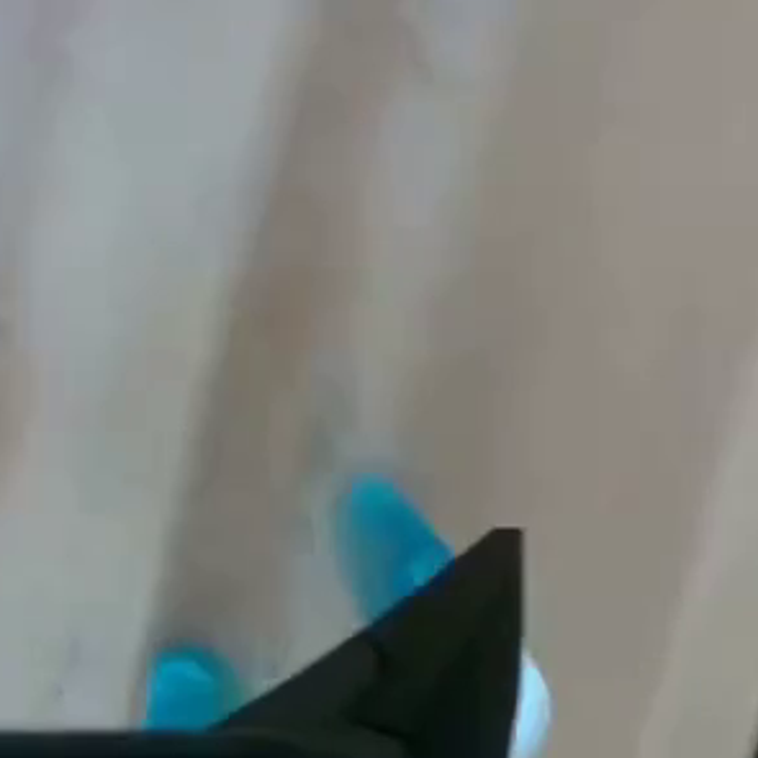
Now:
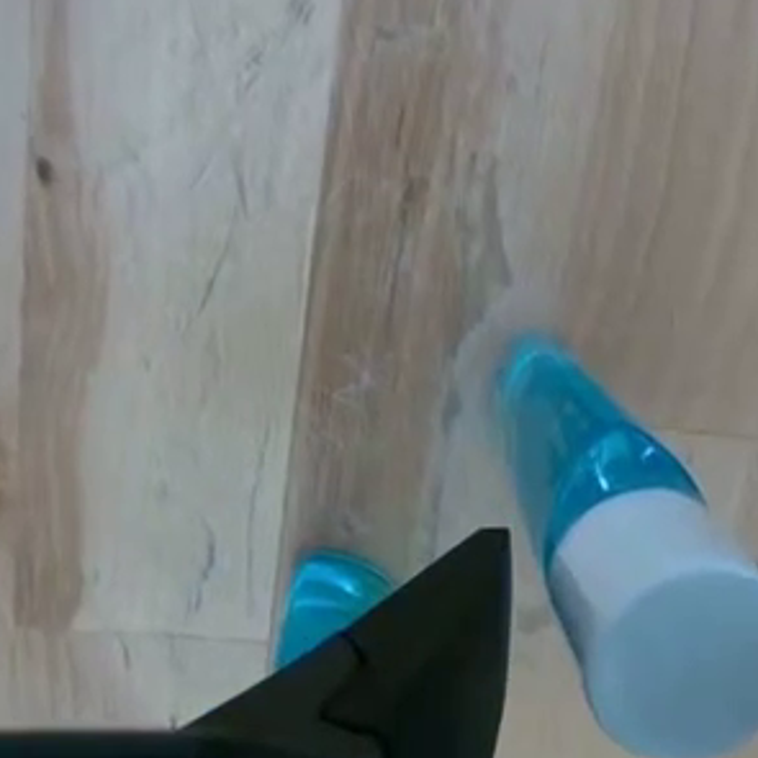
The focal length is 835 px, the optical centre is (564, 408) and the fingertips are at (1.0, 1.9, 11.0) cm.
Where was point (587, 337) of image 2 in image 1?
[414, 480]
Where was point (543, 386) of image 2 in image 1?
[379, 520]
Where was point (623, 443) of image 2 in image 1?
[434, 564]
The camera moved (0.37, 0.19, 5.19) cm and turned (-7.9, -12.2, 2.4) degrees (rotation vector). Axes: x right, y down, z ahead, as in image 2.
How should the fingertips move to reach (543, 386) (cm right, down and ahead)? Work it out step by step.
Same point in image 1: (379, 520)
Lens distortion: small
Corrected for the turn = (379, 520) rotated by (7.9, 12.2, -2.4) degrees = (563, 406)
Parallax in x = 563 - 543 = 20 px
Pixels from centre = 563 - 564 = -1 px
Depth = (focal length * move right - pixels from centre * move ahead) / parallax = (835 * 0.37 - (-1) * 5.19) / 20 = (308.95 - (-5.19)) / 20 = 314.14 / 20 = 15.7 cm
Right of the camera = (x - centre x) * depth / focal length = (543 - 564) * 15.7 / 835 = -0.4 cm
Down from the camera = (y - centre y) * depth / focal length = (386 - 408) * 15.7 / 835 = -0.4 cm
Offset = (right, down, depth) - fingertips = (-0.4, -0.4, 15.7) - (1.0, 1.9, 11.0) = (-1.4, -2.3, 4.7) cm
Is that point where the fingertips would close? no
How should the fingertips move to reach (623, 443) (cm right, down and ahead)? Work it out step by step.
Same point in image 1: (434, 564)
Lens distortion: small
Corrected for the turn = (434, 564) rotated by (7.9, 12.2, -2.4) degrees = (618, 447)
Parallax in x = 618 - 623 = -5 px, too small to triangulate
Depth ~ 11.2 cm
Right of the camera = (x - centre x) * depth / focal length = (623 - 564) * 11.2 / 835 = 0.8 cm
Down from the camera = (y - centre y) * depth / focal length = (443 - 408) * 11.2 / 835 = 0.5 cm
Offset = (right, down, depth) - fingertips = (0.8, 0.5, 11.2) - (1.0, 1.9, 11.0) = (-0.2, -1.4, 0.2) cm
Is that point where the fingertips would close? maybe
